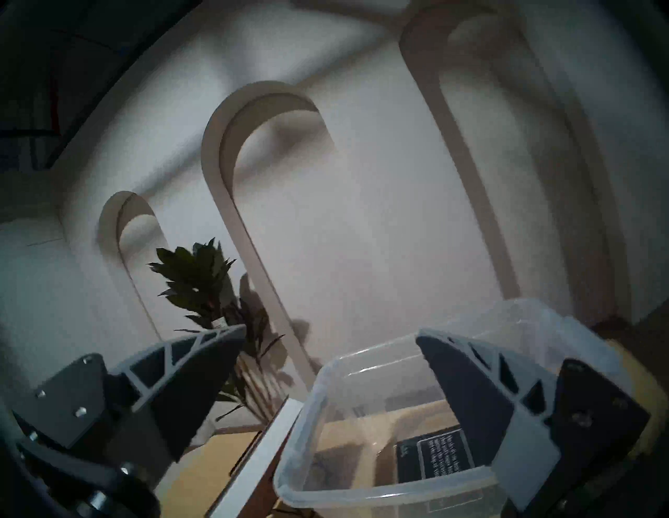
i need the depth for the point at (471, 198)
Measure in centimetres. 136.1 cm
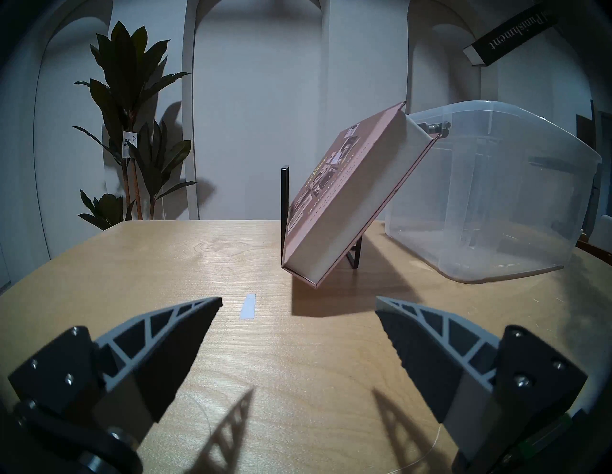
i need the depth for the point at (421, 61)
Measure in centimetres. 141.0 cm
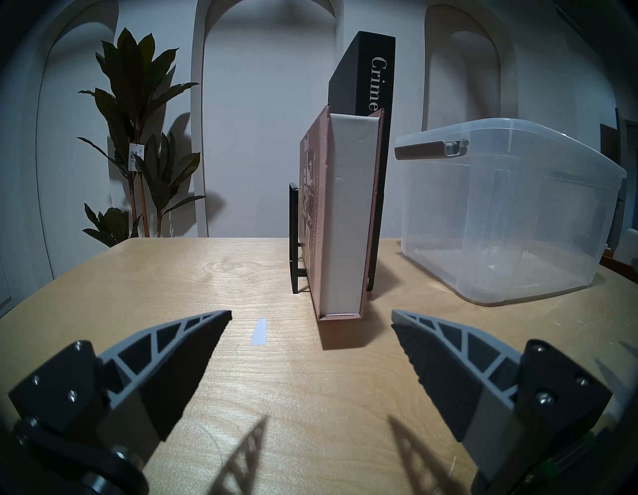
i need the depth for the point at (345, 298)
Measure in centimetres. 21.4 cm
